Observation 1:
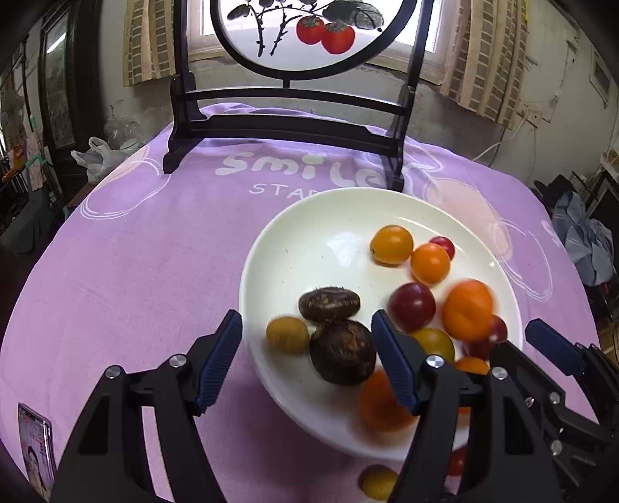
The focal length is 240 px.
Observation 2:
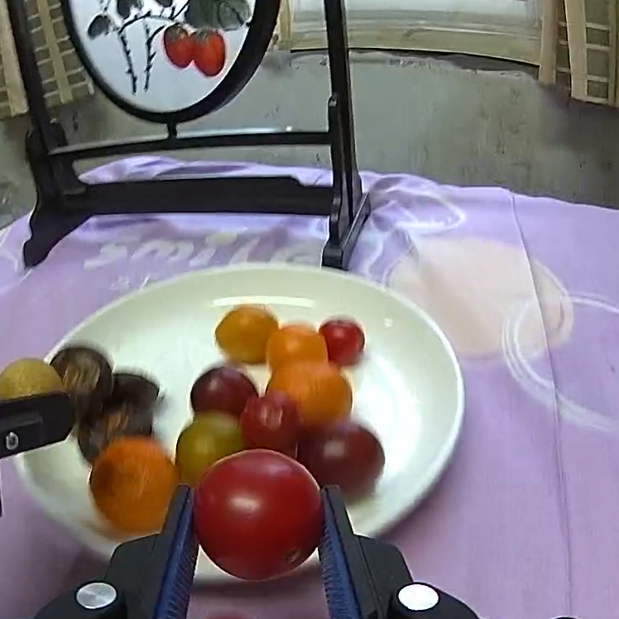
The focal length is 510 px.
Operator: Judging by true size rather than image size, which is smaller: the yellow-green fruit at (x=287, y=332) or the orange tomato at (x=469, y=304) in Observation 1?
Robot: yellow-green fruit
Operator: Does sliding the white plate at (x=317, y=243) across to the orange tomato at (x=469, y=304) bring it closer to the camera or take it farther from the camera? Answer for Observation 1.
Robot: closer
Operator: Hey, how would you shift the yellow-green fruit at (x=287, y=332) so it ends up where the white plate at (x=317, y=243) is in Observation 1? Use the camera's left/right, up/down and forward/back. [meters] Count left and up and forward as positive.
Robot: (-0.022, +0.059, +0.082)
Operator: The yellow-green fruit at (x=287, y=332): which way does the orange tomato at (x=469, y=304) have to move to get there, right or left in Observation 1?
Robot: left
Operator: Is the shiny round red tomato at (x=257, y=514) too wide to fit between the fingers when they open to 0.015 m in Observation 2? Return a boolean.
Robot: True
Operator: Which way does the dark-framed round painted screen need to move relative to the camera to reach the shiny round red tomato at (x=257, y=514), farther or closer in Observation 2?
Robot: closer
